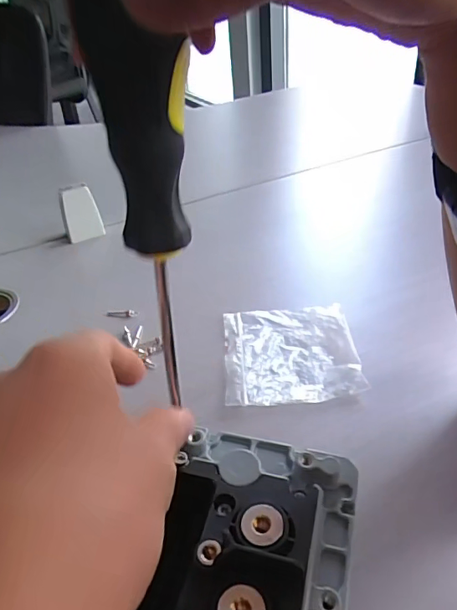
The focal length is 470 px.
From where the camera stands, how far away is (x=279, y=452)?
261 millimetres

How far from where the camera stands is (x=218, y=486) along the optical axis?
0.225 meters

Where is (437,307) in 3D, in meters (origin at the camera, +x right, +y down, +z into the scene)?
(0.186, 0.002, 0.419)

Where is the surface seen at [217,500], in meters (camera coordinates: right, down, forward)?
(-0.005, 0.092, 0.222)

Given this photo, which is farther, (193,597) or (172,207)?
(193,597)

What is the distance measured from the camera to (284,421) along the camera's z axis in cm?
32.9

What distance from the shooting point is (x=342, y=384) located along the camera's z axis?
34.4 centimetres

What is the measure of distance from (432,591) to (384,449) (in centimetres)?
8.5

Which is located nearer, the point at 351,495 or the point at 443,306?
the point at 351,495

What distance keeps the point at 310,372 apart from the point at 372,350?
2.18 inches

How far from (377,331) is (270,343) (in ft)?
0.295

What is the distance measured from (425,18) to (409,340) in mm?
290

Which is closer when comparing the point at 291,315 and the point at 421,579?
the point at 421,579

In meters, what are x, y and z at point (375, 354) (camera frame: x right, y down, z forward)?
(0.116, 0.039, 0.372)

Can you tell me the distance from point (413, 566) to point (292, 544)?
94mm

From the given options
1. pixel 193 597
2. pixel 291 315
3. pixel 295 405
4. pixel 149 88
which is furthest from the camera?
pixel 291 315

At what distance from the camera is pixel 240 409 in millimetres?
331

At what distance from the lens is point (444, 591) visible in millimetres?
240

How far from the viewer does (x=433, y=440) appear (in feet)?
1.012

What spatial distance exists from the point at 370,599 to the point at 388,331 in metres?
0.210

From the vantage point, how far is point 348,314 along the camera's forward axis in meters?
0.409

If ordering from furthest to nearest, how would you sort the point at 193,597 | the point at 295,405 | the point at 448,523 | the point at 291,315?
the point at 291,315 → the point at 295,405 → the point at 448,523 → the point at 193,597

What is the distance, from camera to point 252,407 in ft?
1.091
